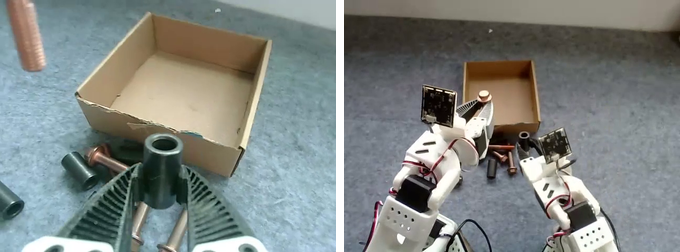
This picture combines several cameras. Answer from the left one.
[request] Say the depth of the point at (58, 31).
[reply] 14.4in or so.
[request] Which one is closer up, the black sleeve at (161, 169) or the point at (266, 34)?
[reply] The black sleeve at (161, 169), I think.
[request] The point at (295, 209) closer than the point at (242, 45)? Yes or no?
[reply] yes
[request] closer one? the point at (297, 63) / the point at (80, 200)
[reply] The point at (80, 200), it seems.
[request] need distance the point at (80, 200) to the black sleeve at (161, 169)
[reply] Roughly 5.3in.
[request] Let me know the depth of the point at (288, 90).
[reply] About 11.5in from the camera.
